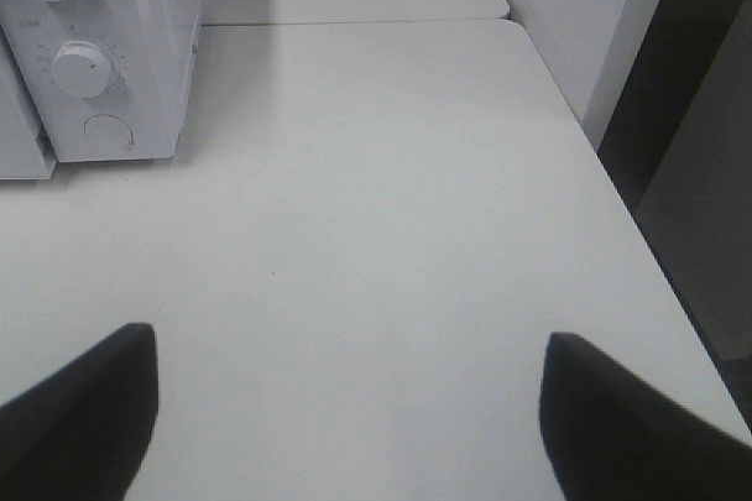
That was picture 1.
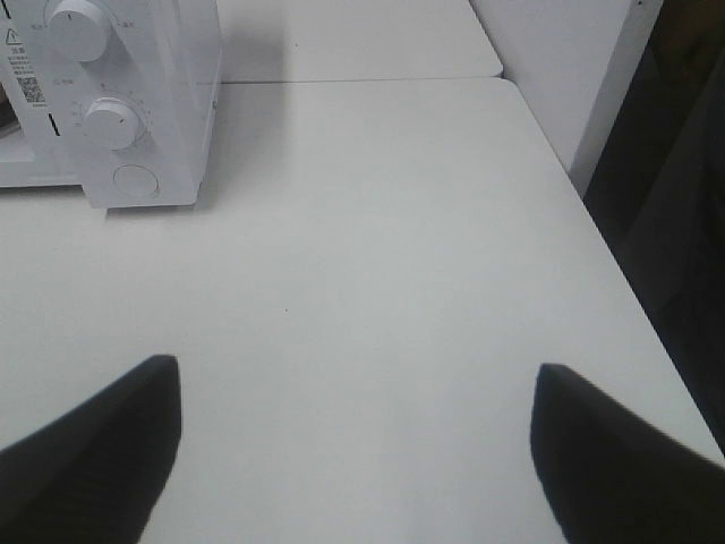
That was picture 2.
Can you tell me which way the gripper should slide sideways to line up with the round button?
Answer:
Left
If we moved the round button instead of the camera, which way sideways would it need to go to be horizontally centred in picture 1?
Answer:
Right
